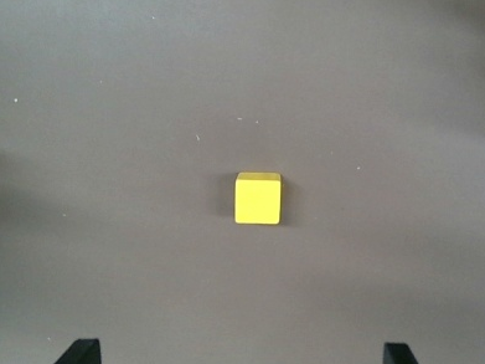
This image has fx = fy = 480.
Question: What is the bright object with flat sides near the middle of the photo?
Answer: A yellow block

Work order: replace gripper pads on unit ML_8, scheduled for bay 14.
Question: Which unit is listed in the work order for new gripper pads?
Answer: ML_8

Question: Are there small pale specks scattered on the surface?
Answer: Yes, there are a few small pale specks on it.

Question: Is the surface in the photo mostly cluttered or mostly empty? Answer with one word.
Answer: Empty

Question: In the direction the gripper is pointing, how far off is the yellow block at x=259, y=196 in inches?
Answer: 14.5

